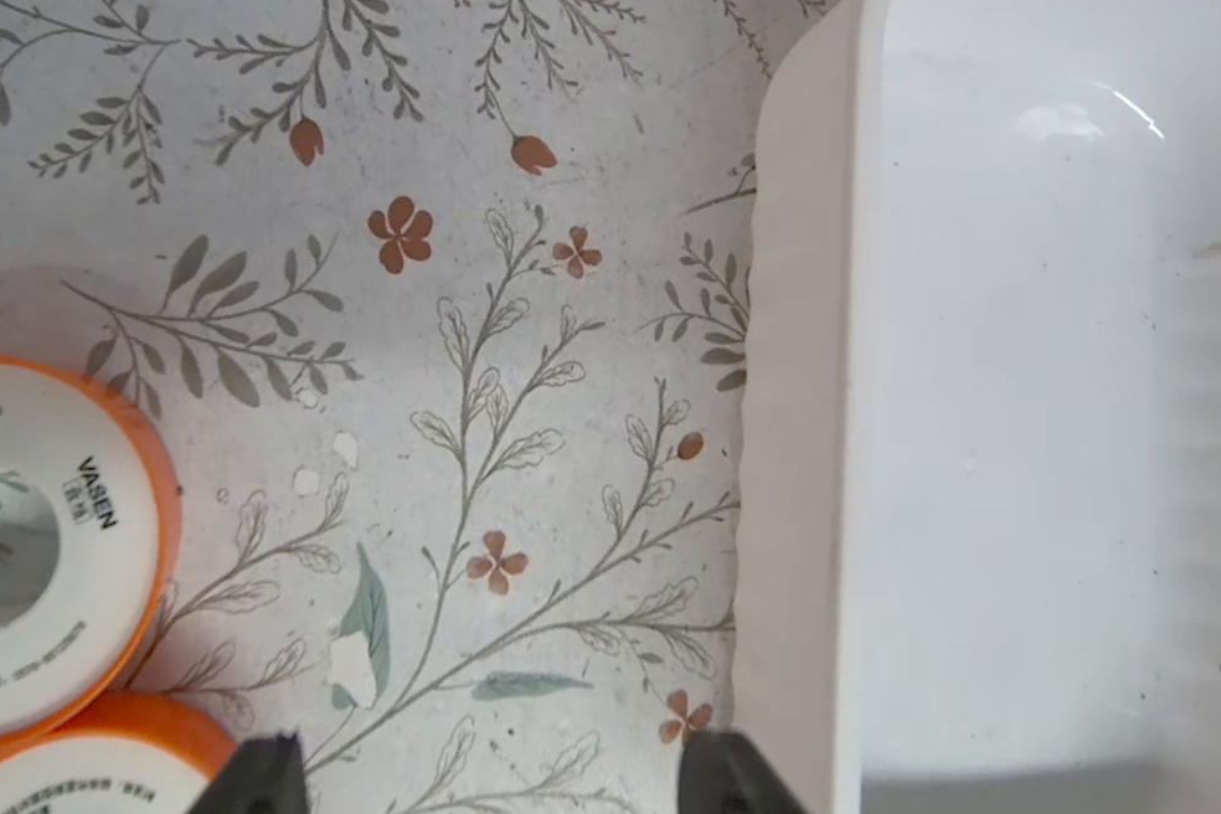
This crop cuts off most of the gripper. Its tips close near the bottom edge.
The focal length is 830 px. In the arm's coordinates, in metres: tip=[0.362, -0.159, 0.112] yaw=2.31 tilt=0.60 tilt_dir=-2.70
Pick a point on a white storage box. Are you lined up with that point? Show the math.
White storage box: pixel (1160, 407)
Going straight down, the gripper lands at: (427, 580)
Error right in the image: about 0.206 m
Error up in the image: about 0.037 m
Image right, in the arm's axes = (cos(yaw), sin(yaw)) = (cos(2.31), sin(2.31)) = (-0.674, 0.739)
Image up, in the arm's axes = (-sin(yaw), cos(yaw)) = (-0.739, -0.674)
Move = error right * image right + error up * image up = 0.206 * (-0.674, 0.739) + 0.037 * (-0.739, -0.674) = (-0.166, 0.127) m
Goal = tip + move = (0.362, -0.159) + (-0.166, 0.127) = (0.196, -0.032) m
Distance to move = sqrt((-0.166)^2 + 0.127^2) = 0.209 m
Lined up (within 0.02 m)? 0.209 >= 0.02, so no
